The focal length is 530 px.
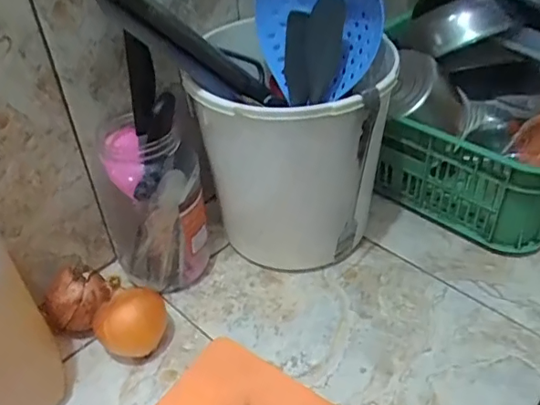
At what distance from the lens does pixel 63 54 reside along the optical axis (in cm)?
52.0

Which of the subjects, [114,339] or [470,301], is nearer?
[114,339]

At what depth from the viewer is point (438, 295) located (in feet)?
2.08

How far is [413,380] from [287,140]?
28.1 centimetres

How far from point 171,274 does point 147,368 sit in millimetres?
111

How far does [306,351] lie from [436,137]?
30.2cm

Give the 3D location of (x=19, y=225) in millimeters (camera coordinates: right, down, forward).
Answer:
(-272, 25, 570)

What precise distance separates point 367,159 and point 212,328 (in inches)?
10.29

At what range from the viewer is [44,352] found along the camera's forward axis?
545 mm

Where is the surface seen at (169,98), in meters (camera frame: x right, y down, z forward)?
(-0.099, -0.102, 0.517)

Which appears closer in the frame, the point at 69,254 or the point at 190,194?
the point at 190,194

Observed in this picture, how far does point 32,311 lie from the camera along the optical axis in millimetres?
546

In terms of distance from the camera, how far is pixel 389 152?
0.71 metres

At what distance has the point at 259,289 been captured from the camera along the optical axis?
2.133 feet

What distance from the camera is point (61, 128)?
557 millimetres

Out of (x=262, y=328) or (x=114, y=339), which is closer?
(x=114, y=339)

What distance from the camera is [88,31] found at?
1.719ft

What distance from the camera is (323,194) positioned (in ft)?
1.89

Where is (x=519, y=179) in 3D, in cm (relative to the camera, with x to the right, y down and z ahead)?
(28.5, -2.7, 60.1)

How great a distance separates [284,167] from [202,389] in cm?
24.8

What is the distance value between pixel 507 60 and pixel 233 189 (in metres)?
0.49
